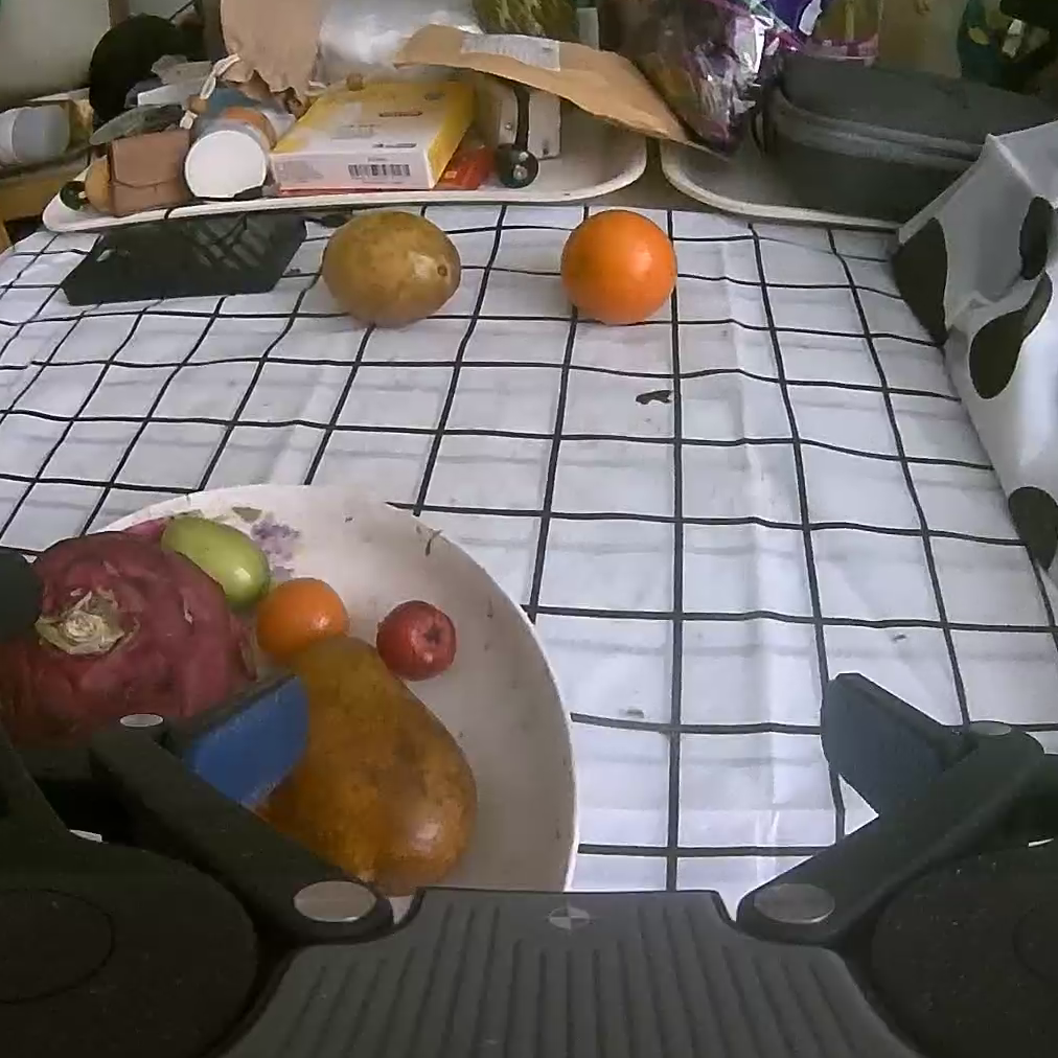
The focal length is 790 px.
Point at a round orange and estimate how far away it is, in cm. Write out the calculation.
Pixel: (620, 259)
Edge pixels: (618, 209), (618, 324)
Size in the image = 324 - 209 = 115 px
True size ≈ 5.2 cm
Distance = focal length * true size / size in the image = 790 * 5.2 / 115 = 35.7 cm
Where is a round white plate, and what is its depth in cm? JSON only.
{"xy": [499, 703], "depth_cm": 20.8}
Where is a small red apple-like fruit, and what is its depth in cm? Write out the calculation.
Pixel: (417, 637)
Edge pixels: (389, 613), (445, 670)
Size in the image = sqrt((445 - 389)^2 + (670 - 613)^2) = 80 px
True size ≈ 2.2 cm
Distance = focal length * true size / size in the image = 790 * 2.2 / 80 = 21.7 cm
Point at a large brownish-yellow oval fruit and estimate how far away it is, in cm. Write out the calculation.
Pixel: (394, 269)
Edge pixels: (342, 306), (438, 229)
Size in the image = sqrt((438 - 342)^2 + (306 - 229)^2) = 123 px
True size ≈ 5.5 cm
Distance = focal length * true size / size in the image = 790 * 5.5 / 123 = 35.3 cm
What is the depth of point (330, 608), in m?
0.221
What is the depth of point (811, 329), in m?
0.352
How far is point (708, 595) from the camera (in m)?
0.253
